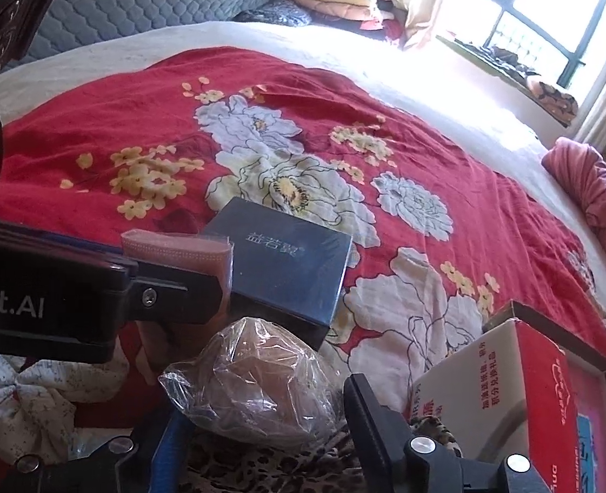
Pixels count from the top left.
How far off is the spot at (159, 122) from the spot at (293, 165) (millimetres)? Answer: 158 mm
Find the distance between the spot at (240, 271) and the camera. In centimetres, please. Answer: 14.5 cm
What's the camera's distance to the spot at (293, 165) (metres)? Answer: 0.344 m
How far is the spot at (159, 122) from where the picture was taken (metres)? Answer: 0.329 m
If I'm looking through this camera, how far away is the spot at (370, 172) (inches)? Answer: 15.1 in
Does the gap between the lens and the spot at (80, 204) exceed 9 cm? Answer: yep
